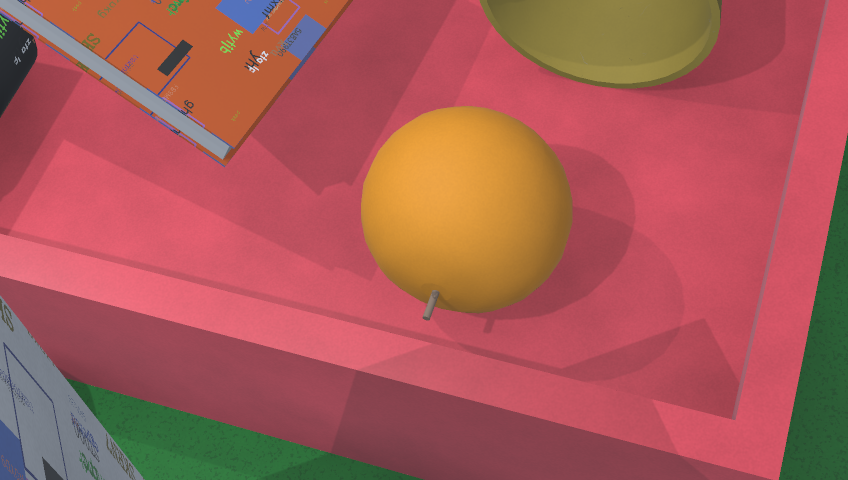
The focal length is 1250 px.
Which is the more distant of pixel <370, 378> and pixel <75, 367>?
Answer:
Pixel <75, 367>
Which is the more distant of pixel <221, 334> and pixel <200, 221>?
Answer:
Pixel <200, 221>
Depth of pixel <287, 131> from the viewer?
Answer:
0.492m
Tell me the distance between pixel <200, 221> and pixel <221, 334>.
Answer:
0.118m
